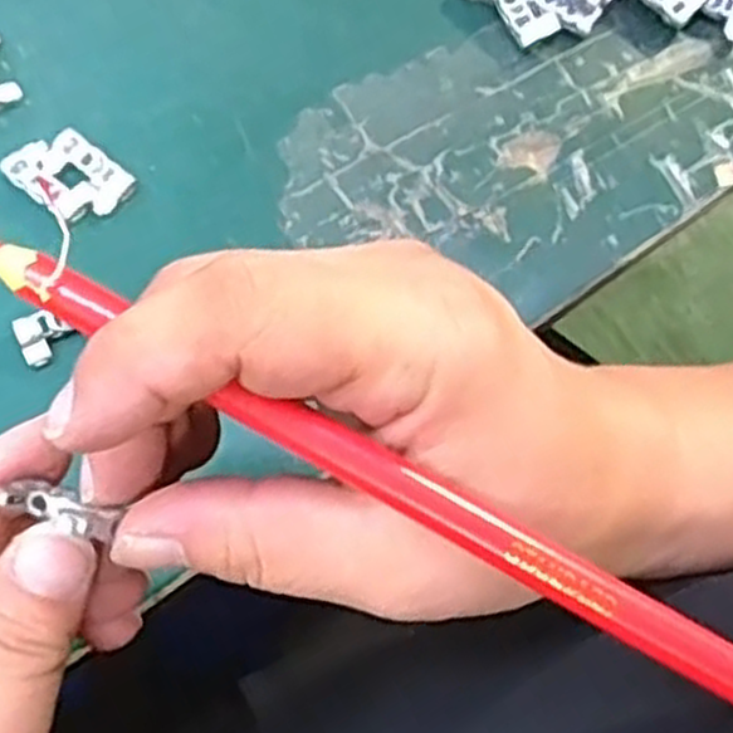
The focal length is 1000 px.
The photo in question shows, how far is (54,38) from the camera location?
0.339 metres

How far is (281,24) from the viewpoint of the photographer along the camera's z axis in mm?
348

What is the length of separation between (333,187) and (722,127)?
0.136m

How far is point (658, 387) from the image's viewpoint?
0.228m

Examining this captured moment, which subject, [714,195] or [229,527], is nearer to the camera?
[229,527]

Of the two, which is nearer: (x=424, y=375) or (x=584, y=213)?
(x=424, y=375)

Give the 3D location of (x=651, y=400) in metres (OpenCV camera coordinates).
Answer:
(0.062, 0.007, 0.222)

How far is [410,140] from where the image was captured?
1.108 feet

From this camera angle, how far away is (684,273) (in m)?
1.139

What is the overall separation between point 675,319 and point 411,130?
844 millimetres

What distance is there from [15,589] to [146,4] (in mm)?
228

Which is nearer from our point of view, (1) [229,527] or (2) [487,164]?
(1) [229,527]

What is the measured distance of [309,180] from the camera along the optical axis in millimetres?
330

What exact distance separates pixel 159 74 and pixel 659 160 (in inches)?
6.83

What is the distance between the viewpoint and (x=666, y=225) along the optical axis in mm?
336

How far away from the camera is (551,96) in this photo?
0.345m

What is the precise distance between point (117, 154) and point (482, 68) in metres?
0.129

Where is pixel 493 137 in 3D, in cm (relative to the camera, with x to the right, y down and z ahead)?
(4.3, -7.7, 33.8)

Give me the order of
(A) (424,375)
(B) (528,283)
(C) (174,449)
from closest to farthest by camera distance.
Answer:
(A) (424,375)
(C) (174,449)
(B) (528,283)

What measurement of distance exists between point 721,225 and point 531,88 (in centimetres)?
88.6

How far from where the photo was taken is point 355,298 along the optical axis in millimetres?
164

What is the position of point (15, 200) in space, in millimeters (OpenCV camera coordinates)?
(-113, -54, 319)

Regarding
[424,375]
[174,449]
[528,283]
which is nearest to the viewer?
[424,375]
